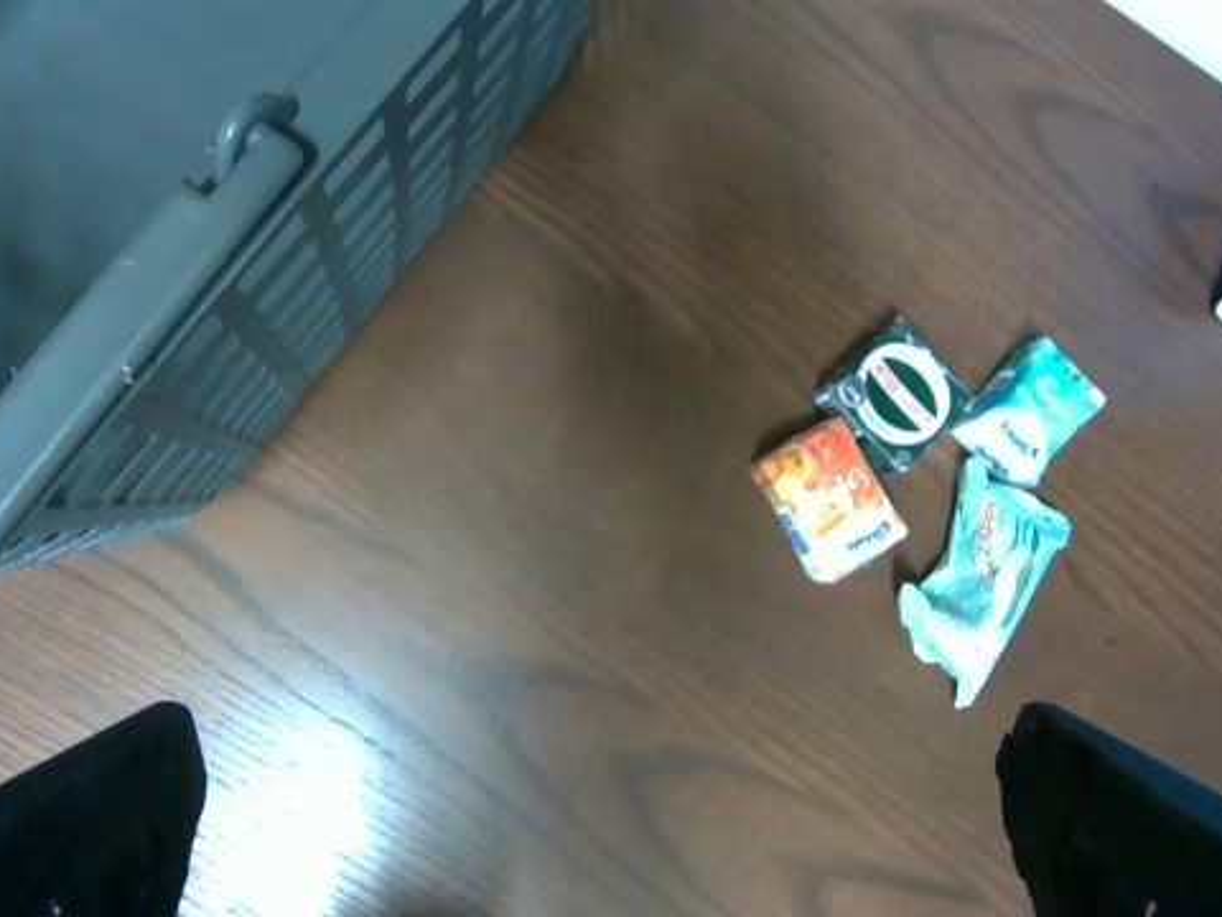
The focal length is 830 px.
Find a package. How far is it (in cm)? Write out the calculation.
Pixel: (818, 480)
Endpoints: (793, 438), (865, 564)
Span in the image = sqrt((865 - 793)**2 + (564 - 438)**2) = 145 px
True span ~ 7.6 cm
Depth = focal length * true span / span in the image = 830 * 7.6 / 145 = 43.5 cm
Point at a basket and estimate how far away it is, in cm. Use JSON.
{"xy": [24, 416], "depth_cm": 14.5}
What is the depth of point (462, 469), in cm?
43.4
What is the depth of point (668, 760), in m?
0.43
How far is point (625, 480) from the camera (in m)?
0.45
